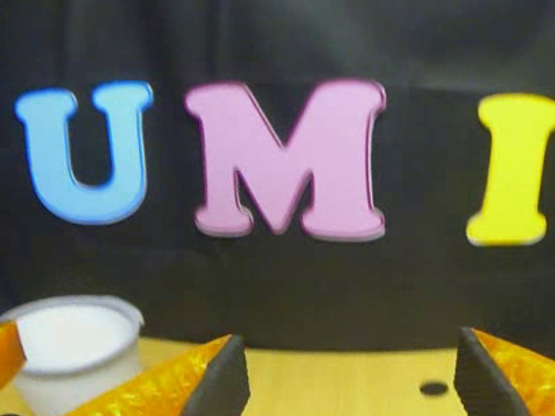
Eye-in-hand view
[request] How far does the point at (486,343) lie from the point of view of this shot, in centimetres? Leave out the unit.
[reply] 12.5
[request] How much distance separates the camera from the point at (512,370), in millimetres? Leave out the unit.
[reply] 107
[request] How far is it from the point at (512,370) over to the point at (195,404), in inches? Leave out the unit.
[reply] 3.5
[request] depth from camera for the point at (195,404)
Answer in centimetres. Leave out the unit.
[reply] 10.6
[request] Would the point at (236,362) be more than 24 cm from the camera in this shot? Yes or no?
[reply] No
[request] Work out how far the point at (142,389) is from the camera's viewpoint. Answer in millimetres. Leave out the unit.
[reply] 113
